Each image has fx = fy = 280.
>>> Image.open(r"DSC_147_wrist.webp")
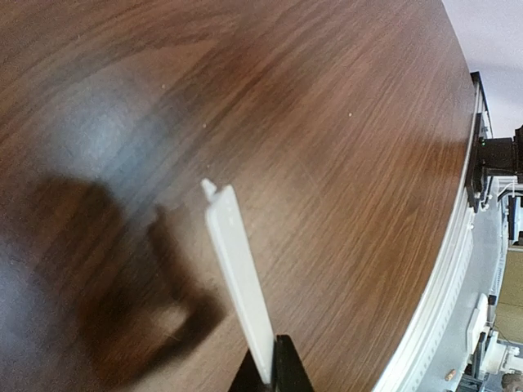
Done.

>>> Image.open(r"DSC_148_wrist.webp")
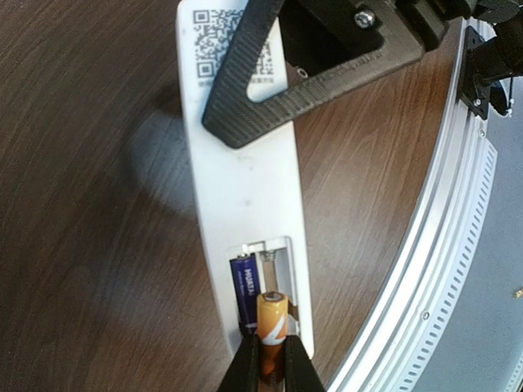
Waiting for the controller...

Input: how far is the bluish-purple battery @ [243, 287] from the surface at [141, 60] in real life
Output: 243 mm
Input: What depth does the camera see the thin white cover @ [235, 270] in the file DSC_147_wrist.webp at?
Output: 62 mm
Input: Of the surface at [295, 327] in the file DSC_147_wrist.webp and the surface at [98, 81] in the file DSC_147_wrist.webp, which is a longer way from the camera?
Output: the surface at [295, 327] in the file DSC_147_wrist.webp
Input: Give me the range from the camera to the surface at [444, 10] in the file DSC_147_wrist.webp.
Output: 326 mm
